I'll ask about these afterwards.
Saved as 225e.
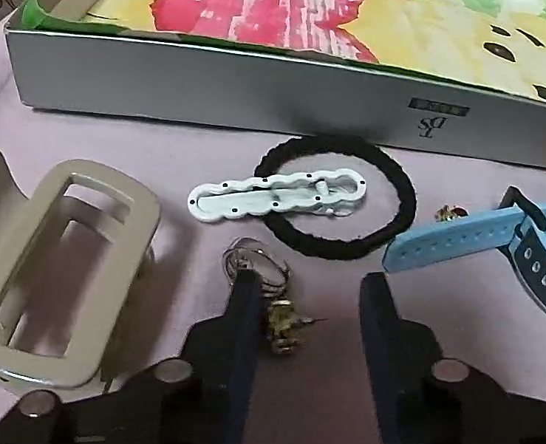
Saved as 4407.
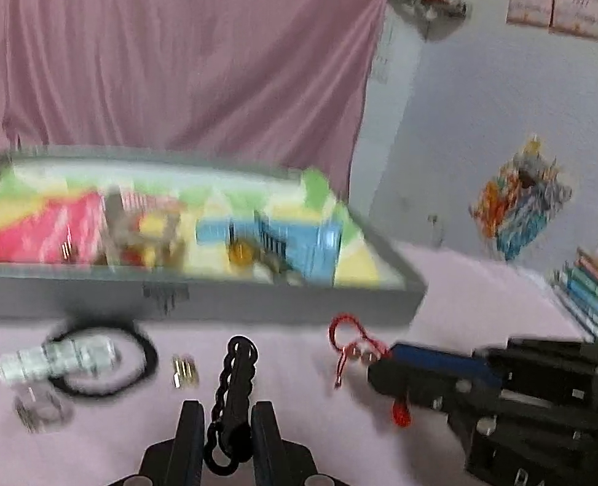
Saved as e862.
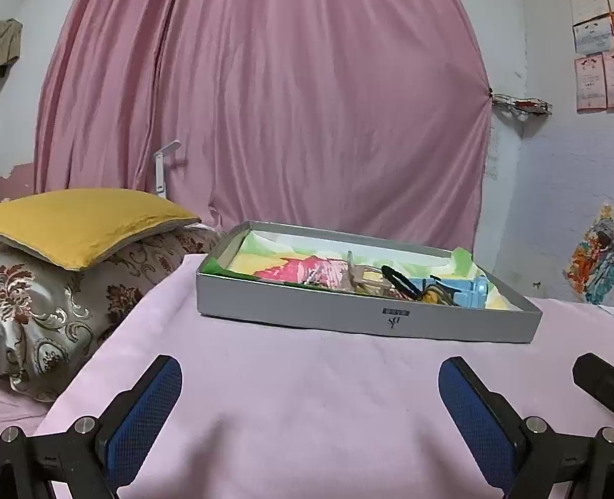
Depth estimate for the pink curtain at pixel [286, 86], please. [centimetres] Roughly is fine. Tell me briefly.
125 cm, roughly.
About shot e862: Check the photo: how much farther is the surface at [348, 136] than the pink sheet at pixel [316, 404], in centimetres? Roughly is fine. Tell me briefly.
Close to 113 cm.
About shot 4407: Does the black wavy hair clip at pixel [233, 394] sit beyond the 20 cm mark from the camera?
No
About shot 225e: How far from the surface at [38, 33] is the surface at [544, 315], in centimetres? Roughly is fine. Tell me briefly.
Close to 20 cm.
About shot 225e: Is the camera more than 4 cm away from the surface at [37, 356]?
Yes
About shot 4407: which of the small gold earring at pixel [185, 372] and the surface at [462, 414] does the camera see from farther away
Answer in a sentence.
The small gold earring at pixel [185, 372] is deeper.
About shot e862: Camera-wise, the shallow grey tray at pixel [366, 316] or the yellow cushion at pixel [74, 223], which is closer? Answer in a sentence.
The shallow grey tray is nearer the lens.
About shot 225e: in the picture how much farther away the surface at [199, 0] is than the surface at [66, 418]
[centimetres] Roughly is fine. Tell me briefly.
Approximately 16 cm.
